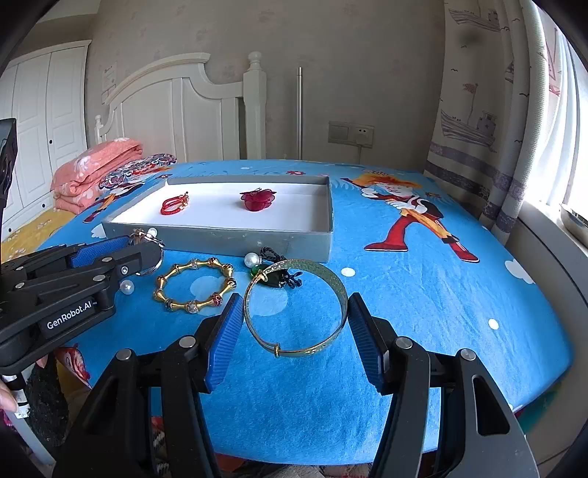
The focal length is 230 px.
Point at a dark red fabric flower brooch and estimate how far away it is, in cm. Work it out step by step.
Pixel: (258, 199)
Edges: (244, 203), (274, 195)
Size in the image = √((274 - 244)² + (203 - 195)²) = 31 px
Real size ≈ 4.0 cm
Distance = focal length × real size / size in the image = 230 × 4.0 / 31 = 29.7 cm
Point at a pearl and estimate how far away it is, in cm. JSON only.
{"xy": [252, 259], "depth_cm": 19.6}
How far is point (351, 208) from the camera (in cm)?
31.3
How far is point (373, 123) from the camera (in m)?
0.730
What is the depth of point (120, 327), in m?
0.131
